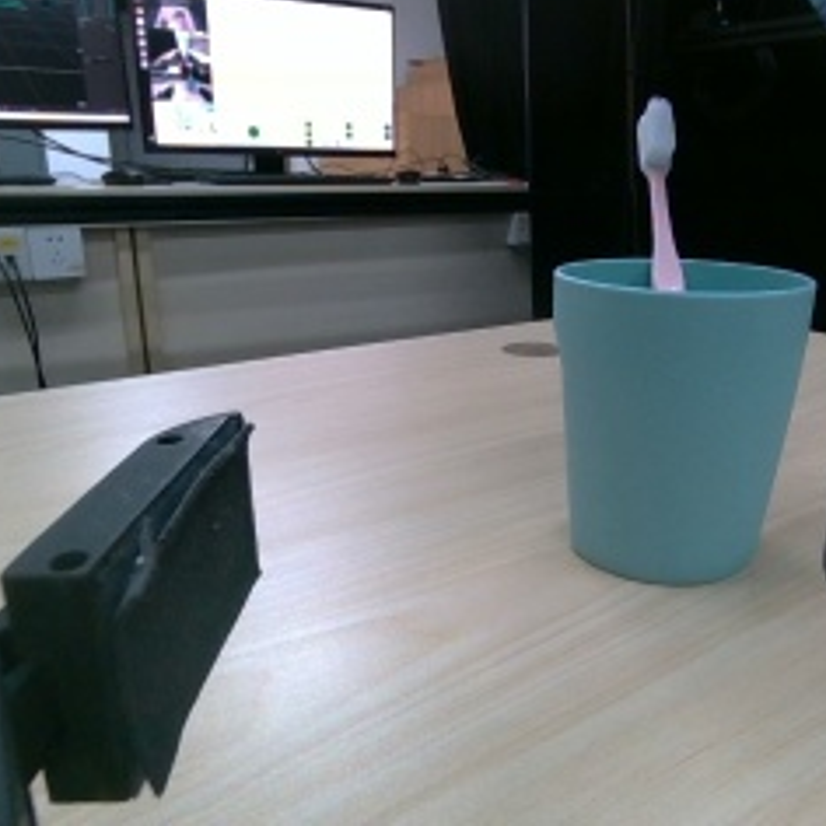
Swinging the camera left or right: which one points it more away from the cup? left
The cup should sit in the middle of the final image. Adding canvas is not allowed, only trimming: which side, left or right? left
